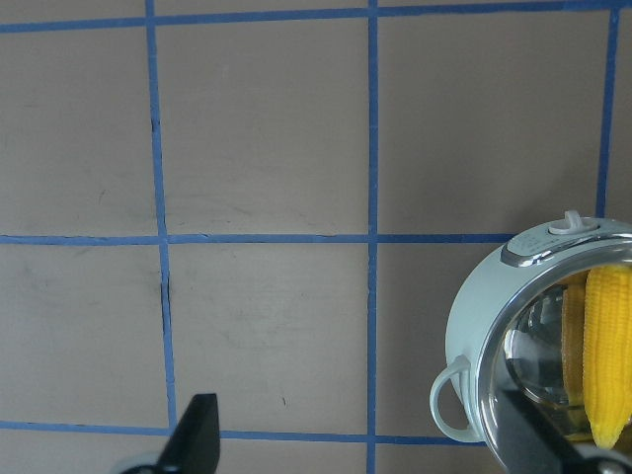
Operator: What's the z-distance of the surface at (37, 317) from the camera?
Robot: ~0.554 m
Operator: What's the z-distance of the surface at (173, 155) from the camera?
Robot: ~0.514 m
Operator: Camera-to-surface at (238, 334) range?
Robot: ~0.536 m
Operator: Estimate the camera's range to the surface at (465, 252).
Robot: ~0.503 m
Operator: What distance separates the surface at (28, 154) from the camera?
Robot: ~0.528 m
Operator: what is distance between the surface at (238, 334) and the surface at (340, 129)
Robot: ~0.262 m
